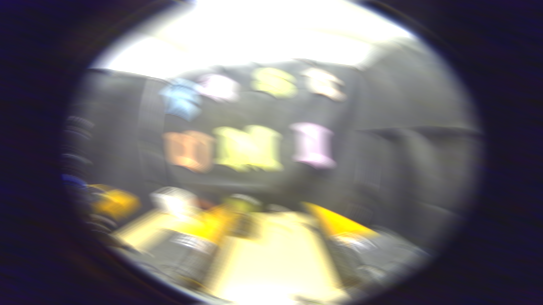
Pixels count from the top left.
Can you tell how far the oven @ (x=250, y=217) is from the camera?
The range from the camera to the oven @ (x=250, y=217) is 52.9 centimeters.
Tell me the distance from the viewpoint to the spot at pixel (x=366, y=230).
The estimated depth of the spot at pixel (x=366, y=230) from the camera is 7.6 centimeters.
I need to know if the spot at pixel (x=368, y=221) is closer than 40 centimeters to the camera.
no
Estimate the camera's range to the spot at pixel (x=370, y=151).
The estimated depth of the spot at pixel (x=370, y=151) from the camera is 84.3 centimeters.
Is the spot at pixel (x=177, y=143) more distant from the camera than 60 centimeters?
yes
